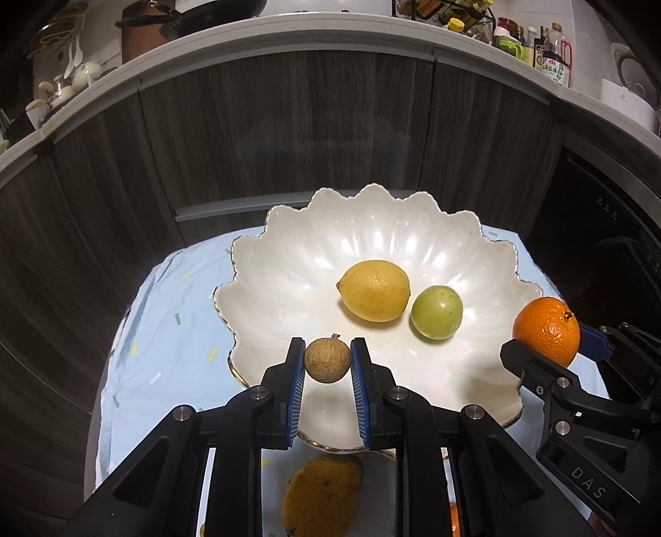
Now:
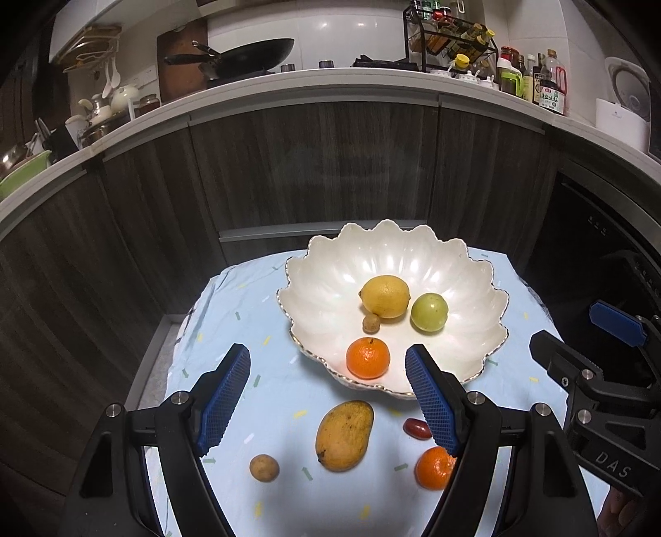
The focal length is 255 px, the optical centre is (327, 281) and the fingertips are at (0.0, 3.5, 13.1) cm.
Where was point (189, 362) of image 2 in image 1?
[121, 385]
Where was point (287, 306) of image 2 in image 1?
[228, 311]
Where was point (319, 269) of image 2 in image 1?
[281, 250]
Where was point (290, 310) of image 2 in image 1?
[233, 317]
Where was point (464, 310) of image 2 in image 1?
[479, 305]
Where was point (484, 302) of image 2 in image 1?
[509, 295]
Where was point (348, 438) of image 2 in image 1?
[327, 513]
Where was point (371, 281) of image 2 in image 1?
[354, 269]
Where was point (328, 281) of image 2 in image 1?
[294, 267]
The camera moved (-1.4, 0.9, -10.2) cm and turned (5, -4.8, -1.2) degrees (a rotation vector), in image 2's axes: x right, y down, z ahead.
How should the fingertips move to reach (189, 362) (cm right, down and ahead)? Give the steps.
Same point in image 1: (121, 385)
Lens distortion: too large to triangulate
Depth by eye ≈ 28.2 cm
Right of the camera ≈ -17.8 cm
Down from the camera ≈ 10.6 cm
From the fingertips = (right, down, depth) - fingertips = (-17.8, 10.6, 28.2) - (0.0, 3.5, 13.1) = (-17.8, 7.1, 15.1) cm
Between the fingers? no
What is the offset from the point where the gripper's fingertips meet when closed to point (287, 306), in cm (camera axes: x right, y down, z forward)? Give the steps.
Same point in image 1: (228, 311)
Lens distortion: too large to triangulate
Depth by eye ≈ 28.5 cm
Right of the camera = (x - centre x) × depth / focal length = (287 - 327) × 28.5 / 255 = -4.5 cm
Down from the camera = (y - centre y) × depth / focal length = (306 - 281) × 28.5 / 255 = 2.8 cm
From the fingertips = (right, down, depth) - fingertips = (-4.5, 2.8, 28.5) - (0.0, 3.5, 13.1) = (-4.5, -0.7, 15.4) cm
Between the fingers? no
